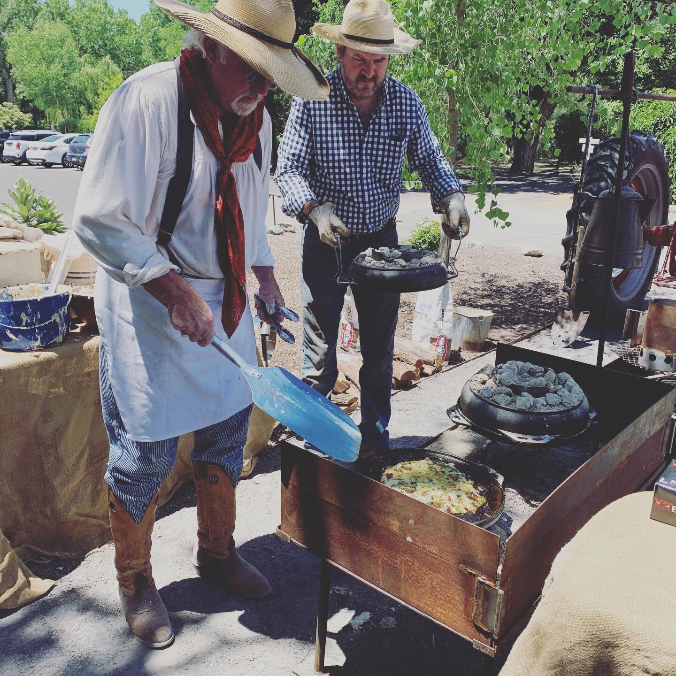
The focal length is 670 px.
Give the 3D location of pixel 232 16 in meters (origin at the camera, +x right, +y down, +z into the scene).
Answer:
(-0.33, -0.99, 2.05)

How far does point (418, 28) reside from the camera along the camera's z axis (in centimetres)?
505

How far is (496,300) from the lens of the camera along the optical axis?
743 centimetres

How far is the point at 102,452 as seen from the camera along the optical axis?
305 cm

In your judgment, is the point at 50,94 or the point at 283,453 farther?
the point at 50,94

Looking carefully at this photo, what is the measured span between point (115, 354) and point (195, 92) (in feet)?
2.92

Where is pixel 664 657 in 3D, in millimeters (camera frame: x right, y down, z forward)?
(628, 615, 1282)

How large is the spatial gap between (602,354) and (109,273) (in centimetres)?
283

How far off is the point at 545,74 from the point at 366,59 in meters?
2.58

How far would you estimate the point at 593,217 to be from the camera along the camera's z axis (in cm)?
391

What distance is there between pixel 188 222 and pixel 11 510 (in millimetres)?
1511

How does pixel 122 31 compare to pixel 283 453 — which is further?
pixel 122 31

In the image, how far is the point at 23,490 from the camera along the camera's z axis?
2.79m

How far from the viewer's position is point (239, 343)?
2545 millimetres

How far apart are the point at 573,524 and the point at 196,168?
1.68m

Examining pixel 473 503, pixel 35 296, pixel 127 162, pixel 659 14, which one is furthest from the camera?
pixel 659 14

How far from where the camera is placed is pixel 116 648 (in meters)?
2.43

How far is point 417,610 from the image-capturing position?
2004 mm

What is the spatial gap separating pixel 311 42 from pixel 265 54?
13.9ft

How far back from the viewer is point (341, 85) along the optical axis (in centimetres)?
321

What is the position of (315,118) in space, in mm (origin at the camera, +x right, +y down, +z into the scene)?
(-109, -1057, 3203)

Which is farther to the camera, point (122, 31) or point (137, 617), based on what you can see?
point (122, 31)

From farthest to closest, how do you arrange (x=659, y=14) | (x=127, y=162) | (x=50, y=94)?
(x=50, y=94) > (x=659, y=14) > (x=127, y=162)
